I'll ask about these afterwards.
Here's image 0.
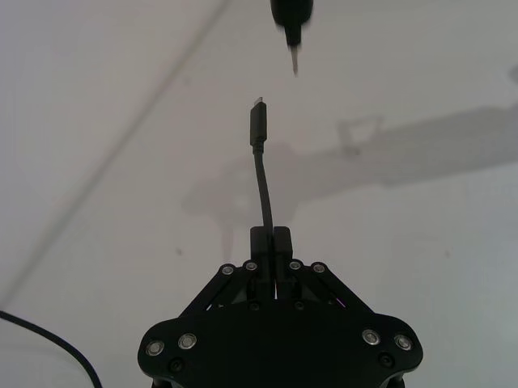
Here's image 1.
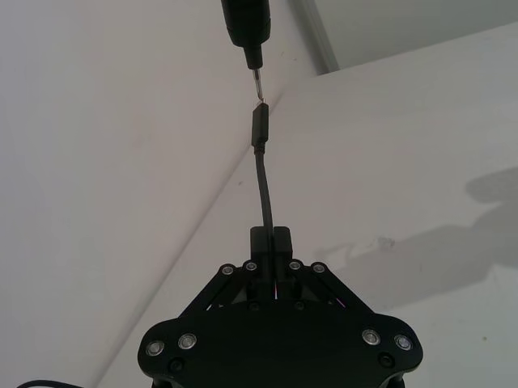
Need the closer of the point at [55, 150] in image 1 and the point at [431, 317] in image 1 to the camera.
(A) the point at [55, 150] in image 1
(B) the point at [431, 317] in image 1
(B)

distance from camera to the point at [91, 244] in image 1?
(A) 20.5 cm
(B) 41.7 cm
(B)

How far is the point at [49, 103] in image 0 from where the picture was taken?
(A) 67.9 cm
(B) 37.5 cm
(B)

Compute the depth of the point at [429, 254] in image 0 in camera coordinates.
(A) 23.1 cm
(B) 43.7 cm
(A)

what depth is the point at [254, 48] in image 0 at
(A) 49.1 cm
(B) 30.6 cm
(A)

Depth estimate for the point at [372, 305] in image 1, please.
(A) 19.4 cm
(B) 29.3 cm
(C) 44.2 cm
(B)

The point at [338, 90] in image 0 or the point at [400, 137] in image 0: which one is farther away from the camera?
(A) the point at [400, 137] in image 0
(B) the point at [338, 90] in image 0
(B)

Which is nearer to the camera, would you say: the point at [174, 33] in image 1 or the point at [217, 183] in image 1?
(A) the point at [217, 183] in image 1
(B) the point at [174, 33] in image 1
(B)

